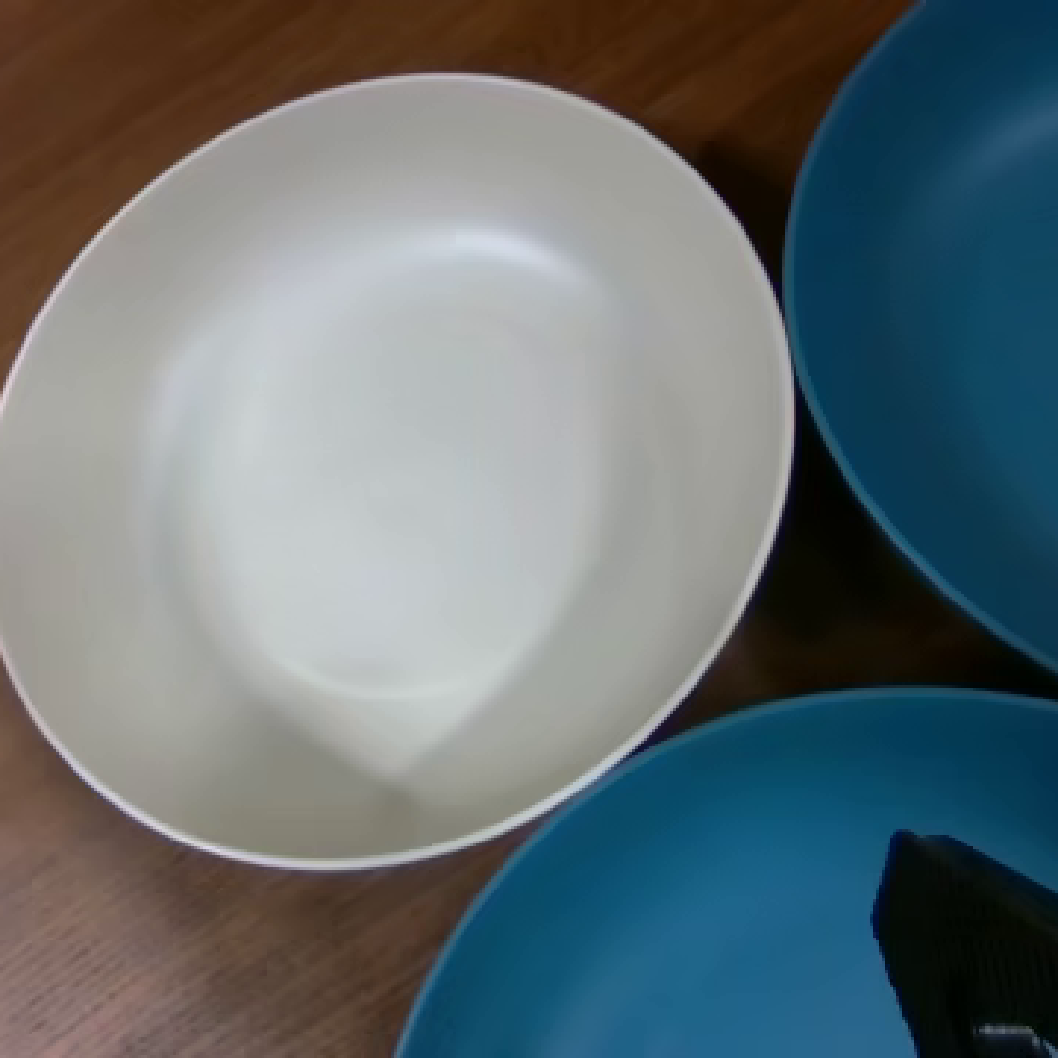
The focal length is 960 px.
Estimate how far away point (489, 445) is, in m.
0.267
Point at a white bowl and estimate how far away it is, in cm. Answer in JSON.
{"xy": [392, 430], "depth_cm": 27.7}
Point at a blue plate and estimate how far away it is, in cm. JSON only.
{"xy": [668, 936], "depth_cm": 20.6}
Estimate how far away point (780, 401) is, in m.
0.201
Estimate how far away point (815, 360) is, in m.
0.208
